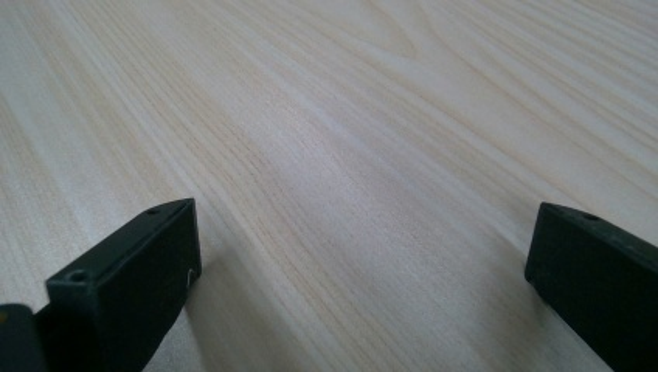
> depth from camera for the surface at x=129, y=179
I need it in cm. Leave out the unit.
11.1
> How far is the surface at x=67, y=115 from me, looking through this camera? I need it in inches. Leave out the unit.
4.9
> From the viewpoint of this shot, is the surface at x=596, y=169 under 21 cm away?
Yes
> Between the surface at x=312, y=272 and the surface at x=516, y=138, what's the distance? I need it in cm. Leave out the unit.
8.4
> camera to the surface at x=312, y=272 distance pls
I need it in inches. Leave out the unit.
3.8
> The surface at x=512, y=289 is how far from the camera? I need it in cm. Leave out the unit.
9.4
